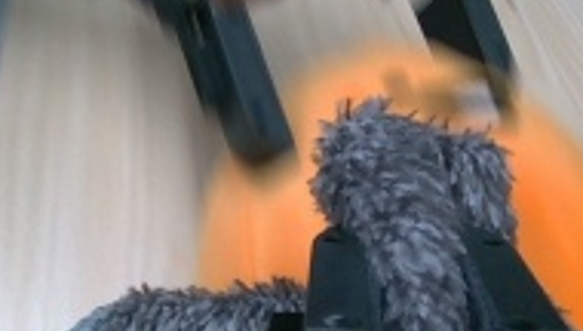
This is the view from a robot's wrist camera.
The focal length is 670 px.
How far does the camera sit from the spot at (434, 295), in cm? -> 7.9cm.
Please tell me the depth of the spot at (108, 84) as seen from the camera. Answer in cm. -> 29.3cm.
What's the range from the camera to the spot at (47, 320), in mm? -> 210mm.
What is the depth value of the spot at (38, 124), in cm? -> 27.1cm.
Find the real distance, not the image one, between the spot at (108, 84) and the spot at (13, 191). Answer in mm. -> 68mm.
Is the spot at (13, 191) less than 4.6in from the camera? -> No.
